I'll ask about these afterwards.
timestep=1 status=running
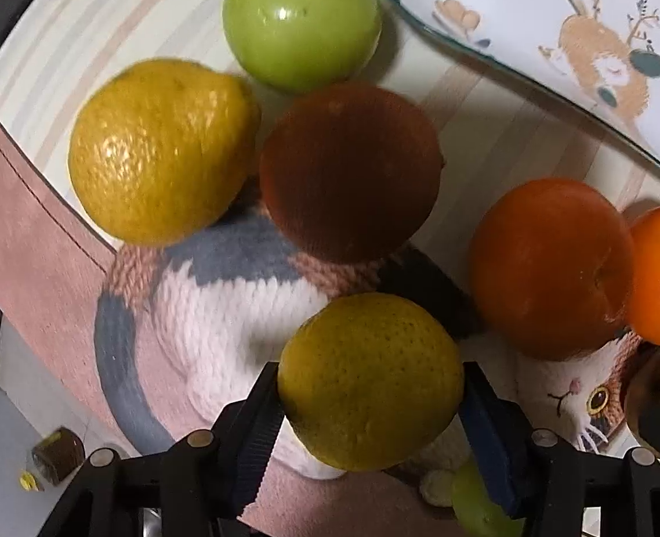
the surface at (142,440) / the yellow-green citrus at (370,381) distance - 11.3 cm.
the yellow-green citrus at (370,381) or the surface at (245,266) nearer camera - The yellow-green citrus at (370,381).
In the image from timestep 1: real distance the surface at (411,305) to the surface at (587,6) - 17.0 cm.
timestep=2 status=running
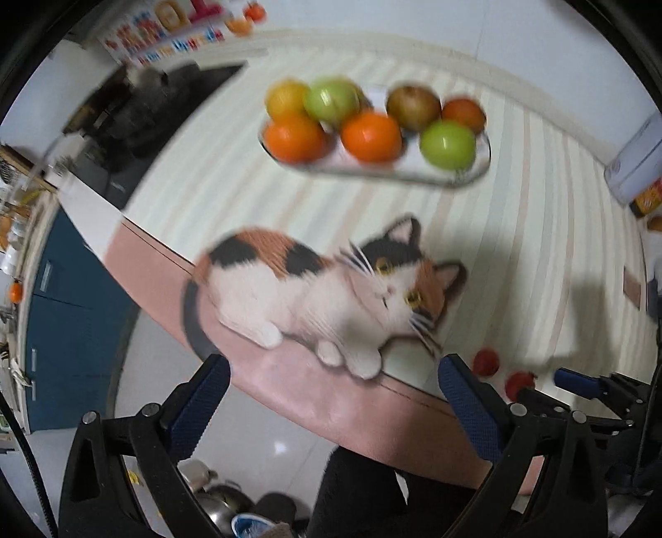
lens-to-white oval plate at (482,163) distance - 21.9 cm.
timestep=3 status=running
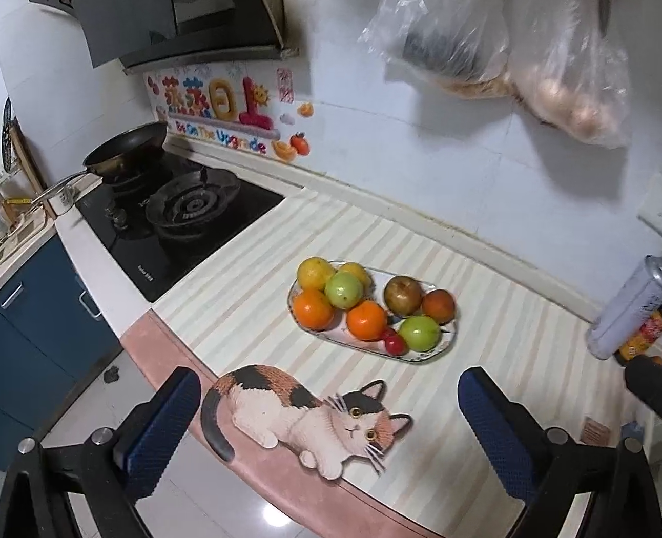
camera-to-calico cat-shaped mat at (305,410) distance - 40.8 cm.
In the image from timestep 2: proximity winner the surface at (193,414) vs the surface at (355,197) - The surface at (193,414).
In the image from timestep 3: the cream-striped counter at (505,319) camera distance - 49.7 cm.
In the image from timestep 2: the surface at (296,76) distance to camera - 32.9 cm.
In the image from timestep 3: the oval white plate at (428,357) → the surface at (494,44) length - 44.4 cm.
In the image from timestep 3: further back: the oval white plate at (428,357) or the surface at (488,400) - The oval white plate at (428,357).
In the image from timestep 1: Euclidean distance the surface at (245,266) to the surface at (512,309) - 8.7 cm.
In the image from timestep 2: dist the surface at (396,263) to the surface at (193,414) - 20.6 cm.
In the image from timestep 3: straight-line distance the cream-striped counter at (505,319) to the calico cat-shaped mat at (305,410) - 37.6 cm.
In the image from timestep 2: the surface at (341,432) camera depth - 20.4 cm.
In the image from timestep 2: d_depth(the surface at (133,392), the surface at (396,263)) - 79.4 cm.
